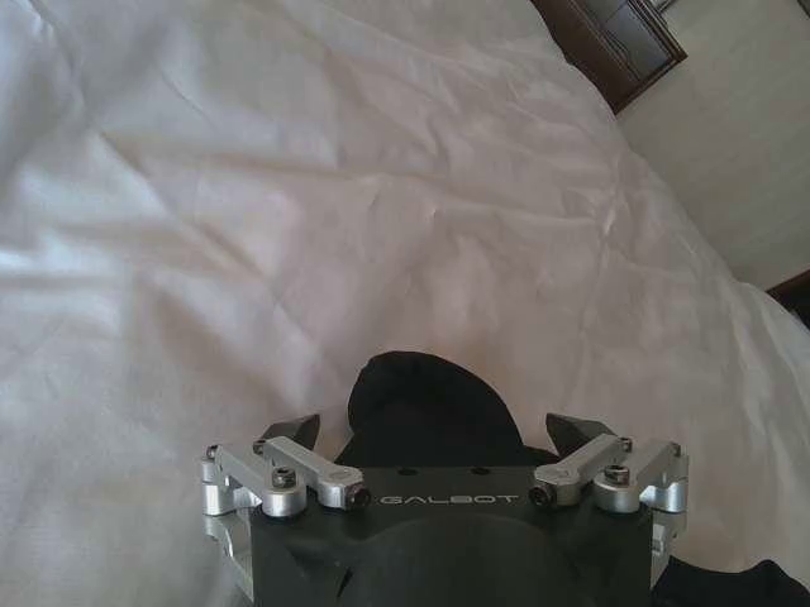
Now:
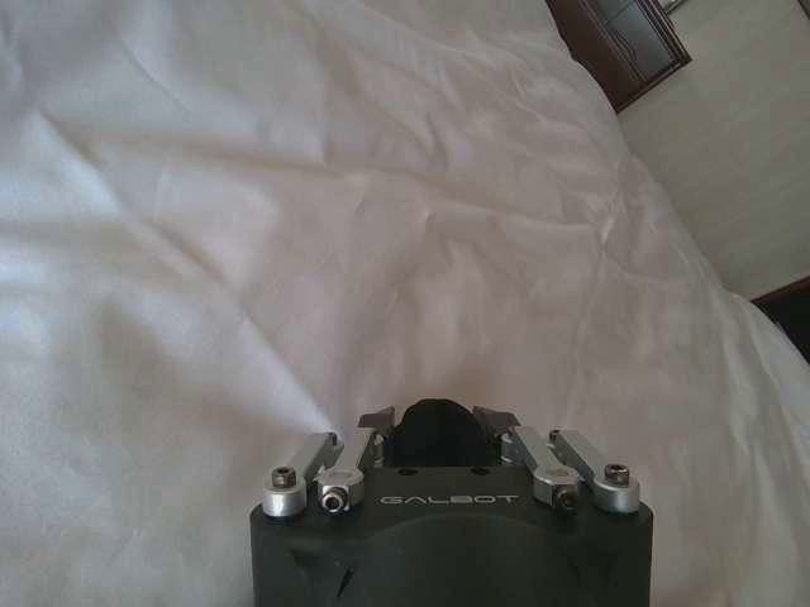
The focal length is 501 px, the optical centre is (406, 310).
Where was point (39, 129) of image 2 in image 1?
[98, 146]
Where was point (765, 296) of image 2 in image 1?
[778, 286]
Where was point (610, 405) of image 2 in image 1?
[619, 384]
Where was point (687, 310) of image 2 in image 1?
[695, 298]
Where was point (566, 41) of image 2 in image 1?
[560, 45]
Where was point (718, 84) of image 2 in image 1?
[715, 78]
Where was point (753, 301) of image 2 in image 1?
[767, 291]
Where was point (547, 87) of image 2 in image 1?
[543, 91]
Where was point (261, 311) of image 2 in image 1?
[291, 297]
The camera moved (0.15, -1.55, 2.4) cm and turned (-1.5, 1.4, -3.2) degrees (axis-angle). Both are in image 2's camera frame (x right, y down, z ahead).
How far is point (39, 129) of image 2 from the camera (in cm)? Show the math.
Match in image 1: (98, 146)
Lens distortion: small
Without the rotation = (98, 146) rotated by (1.5, -1.4, 3.2) degrees = (88, 111)
Disparity in x = 88 - 39 = 49 px
Pixels from centre = 88 - 406 = -318 px
Depth = (focal length × move right - pixels from centre × move ahead) / disparity = (501 × 0.15 - (-318) × 2.4) / 49 = (75.15 - (-763.2)) / 49 = 838.35 / 49 = 17.1 cm
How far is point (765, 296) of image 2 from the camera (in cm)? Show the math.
Match in image 1: (778, 286)
Lens distortion: small
Without the rotation = (778, 286) rotated by (1.5, -1.4, 3.2) degrees = (761, 294)
Disparity in x = 761 - 765 = -4 px, too small to triangulate
Depth ≈ 314.4 cm
